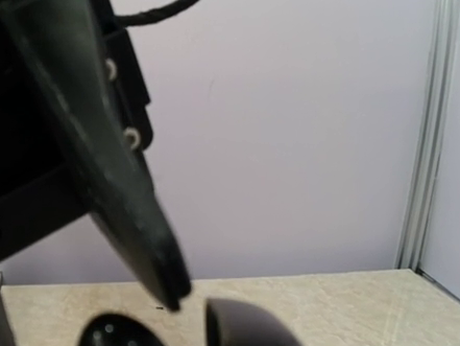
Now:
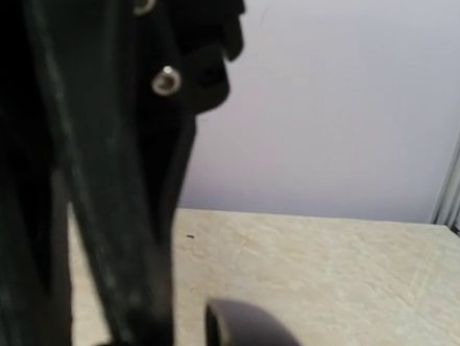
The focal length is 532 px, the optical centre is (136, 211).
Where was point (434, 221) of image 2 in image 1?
[398, 265]
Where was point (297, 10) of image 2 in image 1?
[241, 80]
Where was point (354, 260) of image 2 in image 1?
[321, 314]
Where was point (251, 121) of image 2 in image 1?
[209, 191]
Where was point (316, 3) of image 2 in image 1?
[258, 71]
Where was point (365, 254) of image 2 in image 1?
[332, 307]
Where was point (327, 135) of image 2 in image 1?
[283, 196]
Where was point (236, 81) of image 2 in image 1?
[189, 153]
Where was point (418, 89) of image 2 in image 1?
[366, 141]
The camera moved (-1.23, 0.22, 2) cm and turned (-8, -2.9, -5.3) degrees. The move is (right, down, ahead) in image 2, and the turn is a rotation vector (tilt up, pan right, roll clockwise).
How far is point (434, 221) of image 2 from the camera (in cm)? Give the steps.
In image 1: (398, 265)
Lens distortion: too large to triangulate
Depth: about 91.2 cm
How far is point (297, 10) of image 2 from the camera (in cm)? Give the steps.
In image 1: (241, 80)
Lens distortion: too large to triangulate
Depth: about 73.0 cm
